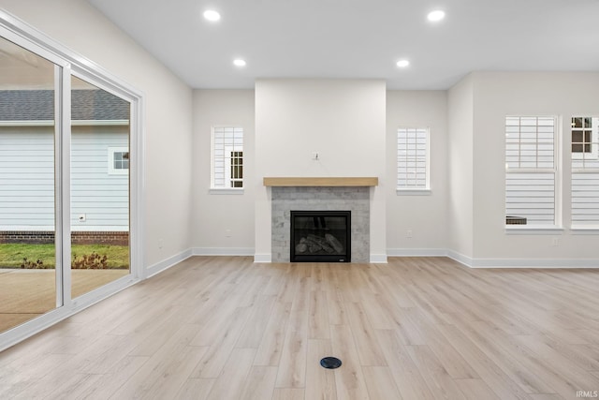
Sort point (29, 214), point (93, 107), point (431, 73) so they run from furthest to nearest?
point (431, 73), point (93, 107), point (29, 214)

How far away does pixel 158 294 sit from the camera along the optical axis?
11.9 feet

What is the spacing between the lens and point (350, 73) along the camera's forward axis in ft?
17.0

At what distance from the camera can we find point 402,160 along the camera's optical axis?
6082 millimetres

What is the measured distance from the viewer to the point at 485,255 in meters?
5.08

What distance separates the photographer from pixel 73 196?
3.15 metres

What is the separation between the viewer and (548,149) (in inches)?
205

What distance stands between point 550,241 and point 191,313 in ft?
17.1

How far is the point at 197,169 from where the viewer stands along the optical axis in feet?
19.8

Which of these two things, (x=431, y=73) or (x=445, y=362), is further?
(x=431, y=73)

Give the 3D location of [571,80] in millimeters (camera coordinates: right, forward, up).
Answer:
(4116, 5129, 1814)

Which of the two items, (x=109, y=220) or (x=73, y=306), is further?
(x=109, y=220)

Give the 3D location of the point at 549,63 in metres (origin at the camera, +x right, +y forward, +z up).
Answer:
(3.53, 4.78, 1.93)

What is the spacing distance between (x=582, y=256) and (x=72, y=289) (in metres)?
6.67

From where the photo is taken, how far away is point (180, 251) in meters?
5.52

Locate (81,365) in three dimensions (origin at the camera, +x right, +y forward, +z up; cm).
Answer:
(-134, 209, -102)

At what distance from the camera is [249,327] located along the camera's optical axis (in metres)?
2.73

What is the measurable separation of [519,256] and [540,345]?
316 cm

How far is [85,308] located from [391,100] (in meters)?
5.40

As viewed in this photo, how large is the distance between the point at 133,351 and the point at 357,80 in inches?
188

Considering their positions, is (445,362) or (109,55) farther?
(109,55)

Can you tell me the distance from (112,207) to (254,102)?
10.4 feet

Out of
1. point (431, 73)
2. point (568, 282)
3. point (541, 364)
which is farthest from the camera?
point (431, 73)
